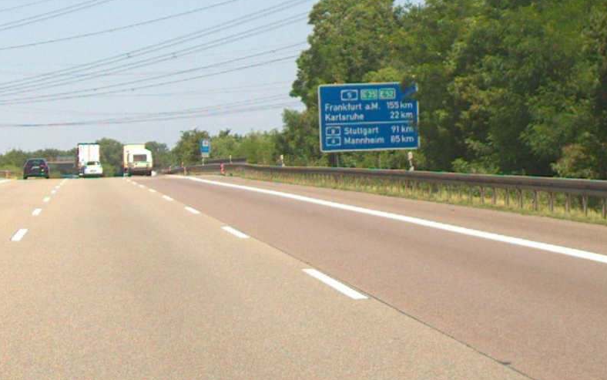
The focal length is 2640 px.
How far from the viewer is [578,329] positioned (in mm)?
21337

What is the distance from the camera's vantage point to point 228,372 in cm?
1775

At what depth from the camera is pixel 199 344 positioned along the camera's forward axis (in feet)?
66.3

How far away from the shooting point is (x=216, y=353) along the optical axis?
19.3 m

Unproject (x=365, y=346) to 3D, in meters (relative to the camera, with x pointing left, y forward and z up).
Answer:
(-0.46, 19.90, -1.17)

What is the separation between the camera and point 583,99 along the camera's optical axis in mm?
79107

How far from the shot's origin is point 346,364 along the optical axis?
60.4 ft

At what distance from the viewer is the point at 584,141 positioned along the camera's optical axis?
3085 inches

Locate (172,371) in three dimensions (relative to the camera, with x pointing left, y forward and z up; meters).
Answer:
(0.88, 17.75, -1.22)

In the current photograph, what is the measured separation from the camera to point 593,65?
7915 cm

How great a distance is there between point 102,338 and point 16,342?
723mm

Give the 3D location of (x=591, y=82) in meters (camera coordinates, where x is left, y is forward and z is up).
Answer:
(-8.60, 79.44, 3.17)

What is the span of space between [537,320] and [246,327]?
2.63m

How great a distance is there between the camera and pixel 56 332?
850 inches

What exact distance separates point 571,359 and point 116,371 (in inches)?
127

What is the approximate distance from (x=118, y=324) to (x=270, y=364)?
4.58 m
